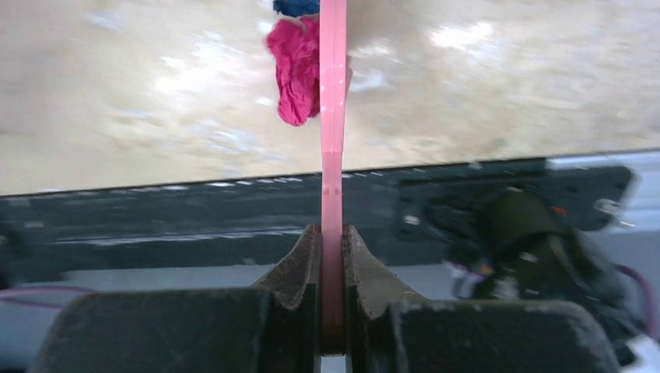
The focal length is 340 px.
Q: Which one's nearer, point 350,134 or point 24,211?
Options: point 24,211 | point 350,134
A: point 350,134
Q: Point 103,175 — depth?
Options: 0.177 m | 0.553 m | 0.313 m
A: 0.313 m
Q: Depth estimate for point 184,352, please.
Options: 0.030 m | 0.016 m
A: 0.030 m
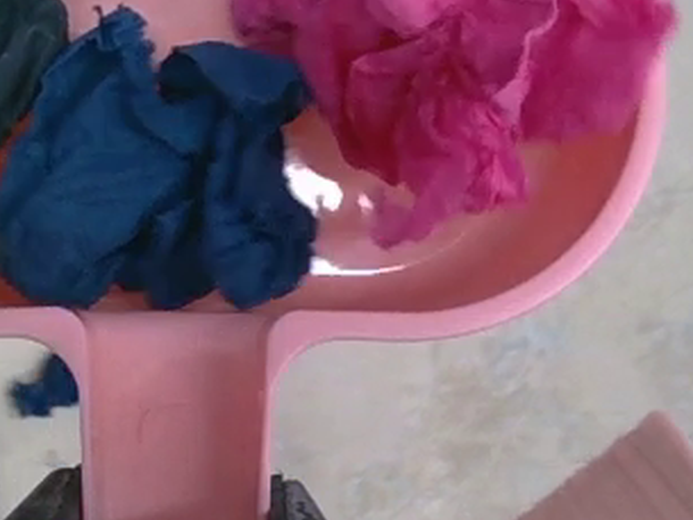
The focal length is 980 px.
Q: Which one's nearer, point 401,260 or point 678,155?
Options: point 678,155 | point 401,260
A: point 401,260
Q: Point 487,294 — depth?
Options: 0.102 m | 0.145 m
A: 0.145 m
Q: Depth estimate for point 305,44, please.
Options: 0.146 m | 0.286 m
A: 0.146 m
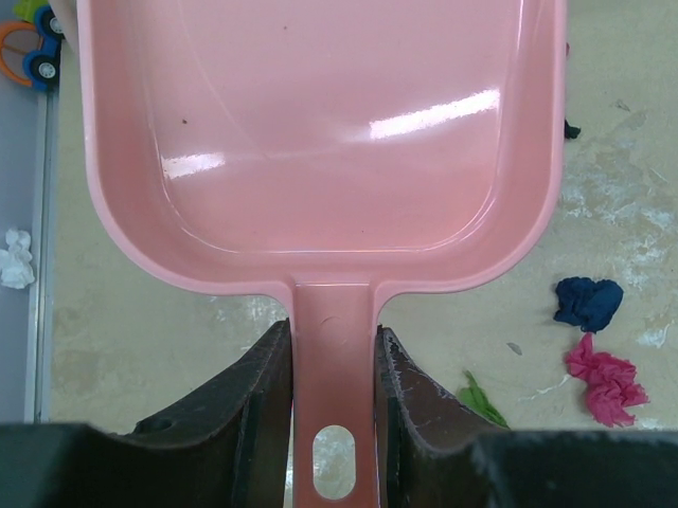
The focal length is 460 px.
Q: Which one's nearer, point 242,87 or point 531,411?
Options: point 531,411 | point 242,87
A: point 242,87
Q: Point 275,23 — depth?
Options: 0.047 m | 0.150 m | 0.084 m | 0.027 m
A: 0.150 m
Q: Depth estimate for point 664,248, please.
Options: 0.517 m | 0.369 m
A: 0.369 m
